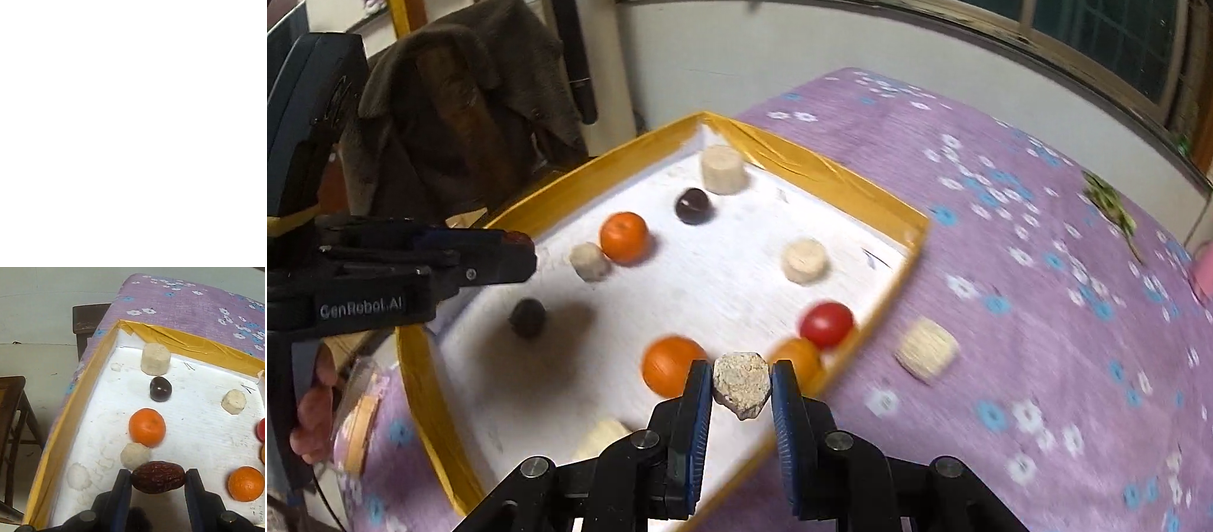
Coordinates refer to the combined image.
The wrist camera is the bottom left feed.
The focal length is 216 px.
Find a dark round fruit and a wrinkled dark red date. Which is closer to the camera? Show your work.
Dark round fruit: at (160, 388), depth ≈ 22.7 cm
Wrinkled dark red date: at (159, 477), depth ≈ 11.3 cm
Compare the depths: 11.3 < 22.7
Closer: wrinkled dark red date
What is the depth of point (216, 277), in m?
1.029
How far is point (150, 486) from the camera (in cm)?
11.3
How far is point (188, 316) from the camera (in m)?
0.388
